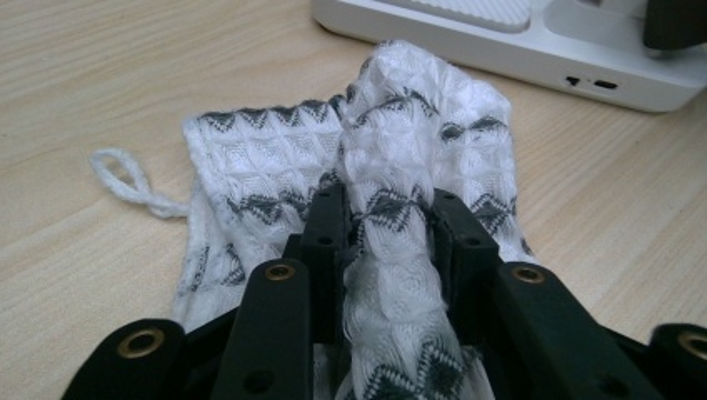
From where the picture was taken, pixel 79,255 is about 10.8cm away.
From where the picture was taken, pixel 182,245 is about 11.0cm away.
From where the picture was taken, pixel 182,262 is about 10.4cm away.
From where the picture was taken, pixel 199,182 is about 11.9cm away.
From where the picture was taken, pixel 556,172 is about 13.6cm away.
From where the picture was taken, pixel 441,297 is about 6.6cm away.
